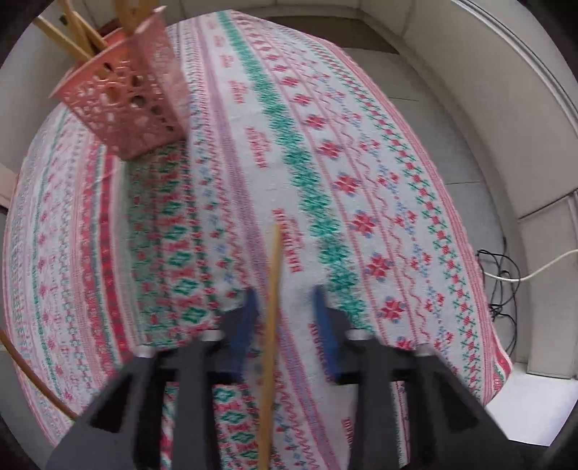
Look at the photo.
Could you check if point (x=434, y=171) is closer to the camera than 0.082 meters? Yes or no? no
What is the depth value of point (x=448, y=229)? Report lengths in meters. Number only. 0.131
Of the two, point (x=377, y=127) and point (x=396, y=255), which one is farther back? point (x=377, y=127)
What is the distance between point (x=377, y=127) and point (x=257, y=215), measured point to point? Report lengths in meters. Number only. 0.119
